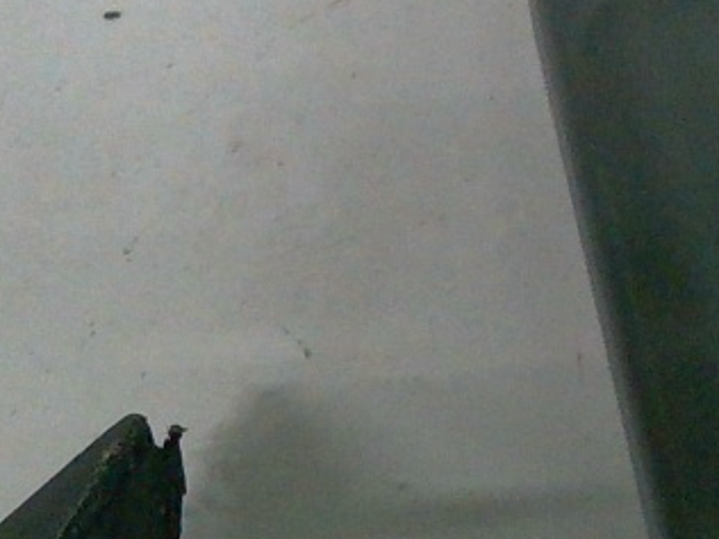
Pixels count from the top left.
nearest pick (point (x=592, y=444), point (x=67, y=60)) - Point (x=592, y=444).
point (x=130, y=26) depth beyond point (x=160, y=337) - 0.033 m.
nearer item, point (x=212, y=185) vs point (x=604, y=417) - Point (x=604, y=417).
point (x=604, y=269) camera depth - 0.124 m.
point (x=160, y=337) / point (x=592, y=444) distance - 0.058 m.
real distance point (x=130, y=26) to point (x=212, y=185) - 0.039 m.
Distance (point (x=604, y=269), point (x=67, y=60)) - 0.093 m.
